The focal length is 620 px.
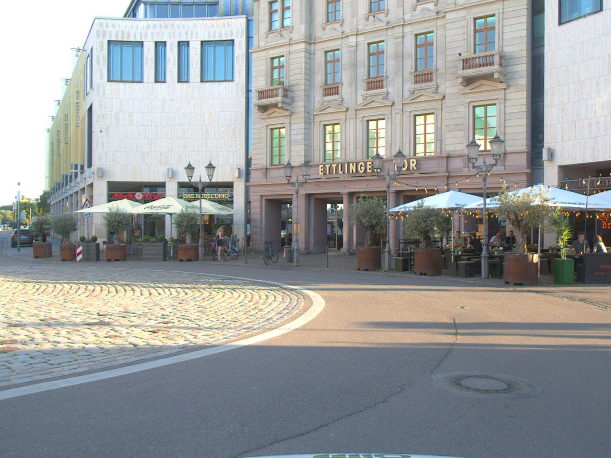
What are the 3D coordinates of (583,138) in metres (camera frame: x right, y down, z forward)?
(12.01, -3.71, 26.15)

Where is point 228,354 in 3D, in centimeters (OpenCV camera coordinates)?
(-89, 138, 719)

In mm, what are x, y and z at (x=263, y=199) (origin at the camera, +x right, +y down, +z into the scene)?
(-2531, -1699, 37628)

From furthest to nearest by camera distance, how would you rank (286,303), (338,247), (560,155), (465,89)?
(338,247) → (465,89) → (560,155) → (286,303)

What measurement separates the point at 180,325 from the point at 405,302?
16.6 feet

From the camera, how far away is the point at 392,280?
61.3 ft

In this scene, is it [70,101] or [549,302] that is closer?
[549,302]

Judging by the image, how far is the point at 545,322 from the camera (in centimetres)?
1004

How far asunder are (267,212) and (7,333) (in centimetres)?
2963

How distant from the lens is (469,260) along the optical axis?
20.6m

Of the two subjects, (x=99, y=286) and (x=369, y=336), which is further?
(x=99, y=286)

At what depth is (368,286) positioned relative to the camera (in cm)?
1624

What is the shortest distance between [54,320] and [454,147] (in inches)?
950

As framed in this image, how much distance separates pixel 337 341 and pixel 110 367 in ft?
9.65

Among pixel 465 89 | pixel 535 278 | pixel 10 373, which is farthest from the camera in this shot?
pixel 465 89

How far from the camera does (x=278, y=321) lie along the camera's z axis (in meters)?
9.62

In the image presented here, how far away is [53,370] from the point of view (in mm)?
6331

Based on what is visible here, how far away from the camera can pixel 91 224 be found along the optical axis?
44.1m

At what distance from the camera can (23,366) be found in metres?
6.47

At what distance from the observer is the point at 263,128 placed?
1471 inches

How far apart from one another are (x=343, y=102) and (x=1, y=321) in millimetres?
27677

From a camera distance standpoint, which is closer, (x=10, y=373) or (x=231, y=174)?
(x=10, y=373)

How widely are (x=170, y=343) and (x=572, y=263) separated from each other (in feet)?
45.5
